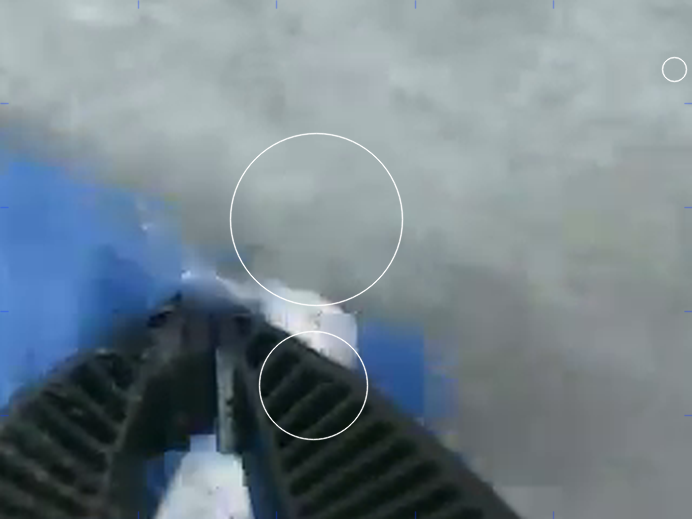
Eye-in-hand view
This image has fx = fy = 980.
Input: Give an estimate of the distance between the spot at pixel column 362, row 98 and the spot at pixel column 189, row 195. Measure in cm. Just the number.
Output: 2.4
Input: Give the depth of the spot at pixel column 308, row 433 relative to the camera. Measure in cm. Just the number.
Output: 10.7
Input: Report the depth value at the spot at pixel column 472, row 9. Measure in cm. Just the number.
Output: 11.2
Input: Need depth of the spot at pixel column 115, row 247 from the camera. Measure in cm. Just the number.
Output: 12.0
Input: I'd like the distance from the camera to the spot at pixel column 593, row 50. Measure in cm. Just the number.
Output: 11.5
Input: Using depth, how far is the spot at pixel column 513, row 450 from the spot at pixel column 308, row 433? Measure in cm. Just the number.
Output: 4.1
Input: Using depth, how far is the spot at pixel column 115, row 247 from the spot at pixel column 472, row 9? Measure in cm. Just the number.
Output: 5.1
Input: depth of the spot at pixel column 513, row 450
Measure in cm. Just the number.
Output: 13.7
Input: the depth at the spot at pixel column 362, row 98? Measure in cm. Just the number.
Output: 11.5
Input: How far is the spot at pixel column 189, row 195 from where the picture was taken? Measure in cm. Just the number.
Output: 11.9
